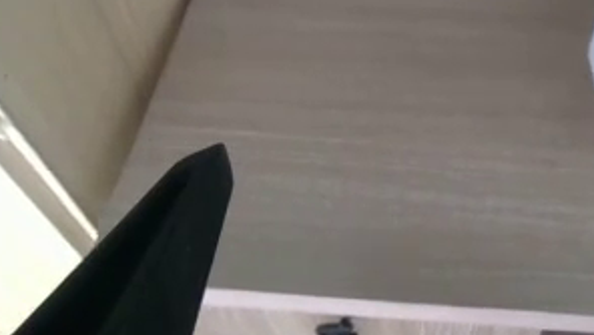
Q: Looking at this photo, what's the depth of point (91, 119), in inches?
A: 20.6 inches
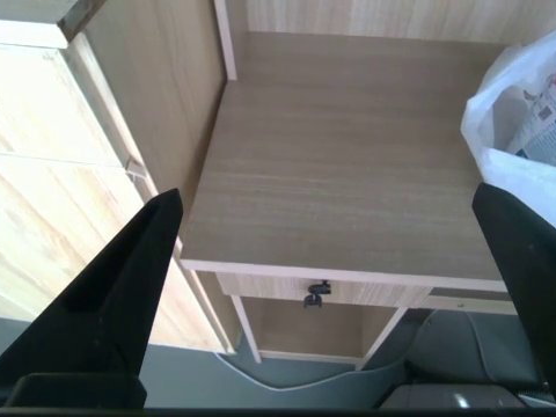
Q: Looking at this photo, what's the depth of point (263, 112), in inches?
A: 23.4 inches
